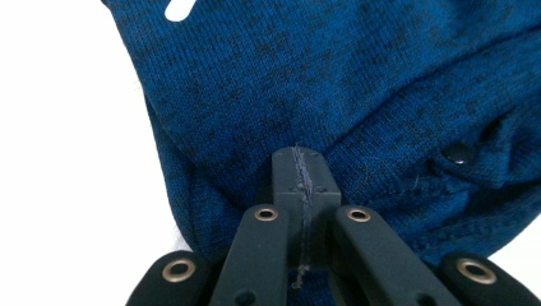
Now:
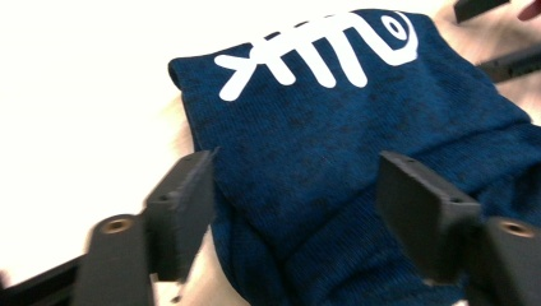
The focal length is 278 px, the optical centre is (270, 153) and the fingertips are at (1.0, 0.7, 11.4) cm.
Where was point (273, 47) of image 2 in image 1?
out of view
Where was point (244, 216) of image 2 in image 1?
[206, 174]
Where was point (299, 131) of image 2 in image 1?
[269, 61]
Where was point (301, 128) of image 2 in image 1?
[273, 55]
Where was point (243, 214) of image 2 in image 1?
[204, 172]
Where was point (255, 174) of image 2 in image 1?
[215, 119]
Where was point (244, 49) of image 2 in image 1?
out of view
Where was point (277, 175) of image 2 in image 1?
[243, 120]
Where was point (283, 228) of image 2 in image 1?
[256, 185]
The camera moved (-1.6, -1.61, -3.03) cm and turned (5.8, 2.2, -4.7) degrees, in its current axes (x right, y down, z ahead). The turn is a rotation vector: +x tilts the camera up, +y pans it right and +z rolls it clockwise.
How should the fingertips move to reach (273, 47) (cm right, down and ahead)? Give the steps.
In image 1: out of view, so can't triangulate
Depth ≈ 16.3 cm
Right of the camera = (x − centre x) × depth / focal length = (273 − 270) × 16.3 / 278 = 0.2 cm
Down from the camera = (y − centre y) × depth / focal length = (47 − 153) × 16.3 / 278 = -6.2 cm
Offset = (right, down, depth) − fingertips = (0.2, -6.2, 16.3) − (1.0, 0.7, 11.4) = (-0.8, -6.9, 4.9) cm
Between the fingers? no
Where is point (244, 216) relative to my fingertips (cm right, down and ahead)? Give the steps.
In image 1: (206, 174)
Lens distortion: small
With the camera's turn undone = (206, 174) rotated by (-5.8, -2.2, 4.7) degrees = (191, 197)
Disparity in x = 191 − 244 = -53 px
Pixels from centre = 191 − 270 = -79 px
Depth = (focal length × move right − pixels from centre × move ahead) / disparity = (278 × (-1.6) − (-79) × (-3.03)) / (-53) = (-444.8 − 239.37) / (-53) = -684.17 / (-53) = 12.9 cm
Right of the camera = (x − centre x) × depth / focal length = (244 − 270) × 12.9 / 278 = -1.2 cm
Down from the camera = (y − centre y) × depth / focal length = (216 − 153) × 12.9 / 278 = 2.9 cm
Offset = (right, down, depth) − fingertips = (-1.2, 2.9, 12.9) − (1.0, 0.7, 11.4) = (-2.2, 2.2, 1.5) cm
Between the fingers? no
